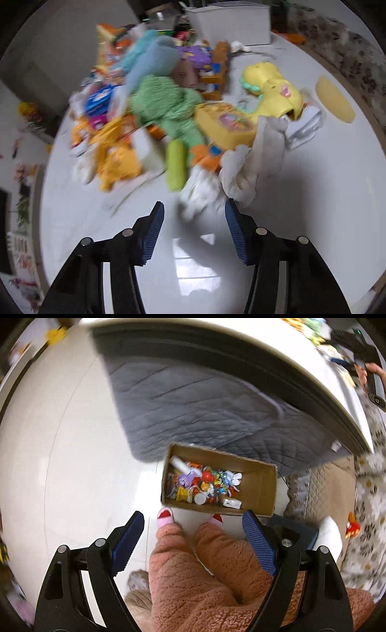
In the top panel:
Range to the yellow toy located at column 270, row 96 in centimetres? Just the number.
12.1
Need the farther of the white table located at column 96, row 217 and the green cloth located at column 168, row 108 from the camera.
white table
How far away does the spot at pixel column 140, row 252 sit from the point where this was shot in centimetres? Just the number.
6.0
